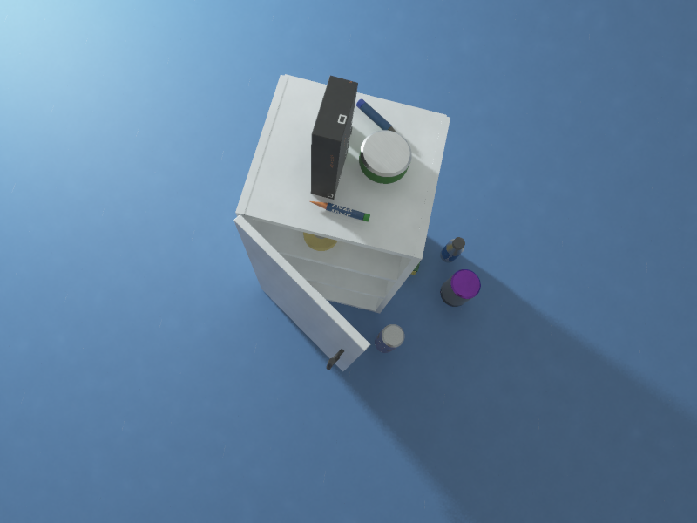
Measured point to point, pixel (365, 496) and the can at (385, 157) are 79 cm apart.
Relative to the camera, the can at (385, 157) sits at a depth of 80 cm.
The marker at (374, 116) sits 85 cm from the camera.
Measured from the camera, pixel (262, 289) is 125 cm away.
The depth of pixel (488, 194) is 139 cm.
